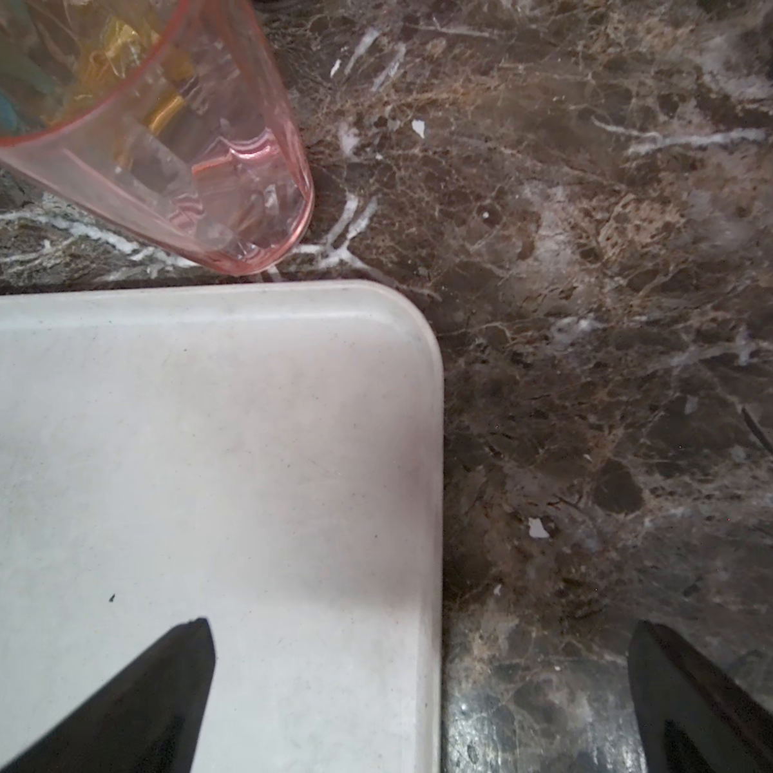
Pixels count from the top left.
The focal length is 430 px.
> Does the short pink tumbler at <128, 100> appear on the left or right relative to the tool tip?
The side of the gripper that the short pink tumbler at <128, 100> is on is the left.
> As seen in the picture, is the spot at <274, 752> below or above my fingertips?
The spot at <274, 752> appears below the fingertips in the picture.
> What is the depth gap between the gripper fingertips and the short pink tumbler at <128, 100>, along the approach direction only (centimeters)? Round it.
In the gripper's forward direction, the gap from the tips to the short pink tumbler at <128, 100> measures 5 centimeters.
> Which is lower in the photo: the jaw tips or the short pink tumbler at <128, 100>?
In the photo, the jaw tips appear lower than the short pink tumbler at <128, 100>.
